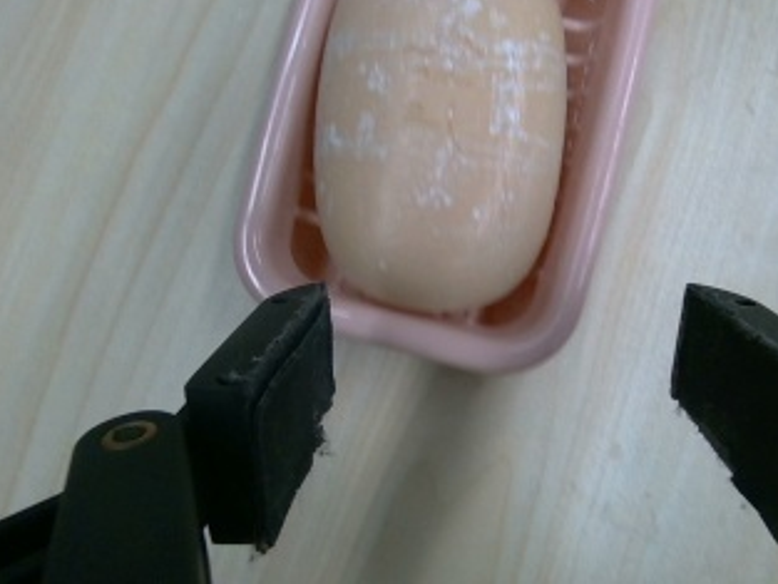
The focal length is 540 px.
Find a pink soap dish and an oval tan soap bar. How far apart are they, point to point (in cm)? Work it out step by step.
Pink soap dish: pixel (503, 336), depth ≈ 12.8 cm
Oval tan soap bar: pixel (441, 110), depth ≈ 11.6 cm
Gap across the image ≈ 5.2 cm
Depth gap = 12.8 − 11.6 = 1.2 cm
Straight-line distance = √(gap across the image² + depth gap²) = √(5.2² + 1.2²) = 5.3 cm
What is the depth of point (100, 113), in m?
0.16
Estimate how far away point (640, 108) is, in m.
0.16
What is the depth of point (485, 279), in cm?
12.2
